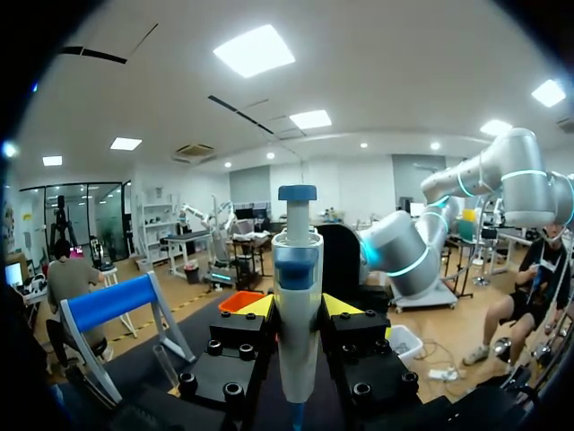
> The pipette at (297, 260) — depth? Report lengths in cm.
9.1 centimetres.
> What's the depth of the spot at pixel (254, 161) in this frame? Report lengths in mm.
5187 millimetres.
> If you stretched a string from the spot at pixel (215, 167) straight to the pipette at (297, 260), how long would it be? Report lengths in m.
6.096 metres.
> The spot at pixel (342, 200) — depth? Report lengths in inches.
201.7 inches.
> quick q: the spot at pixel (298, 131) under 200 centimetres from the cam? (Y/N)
N.
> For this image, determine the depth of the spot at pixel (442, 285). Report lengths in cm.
187.5 centimetres.
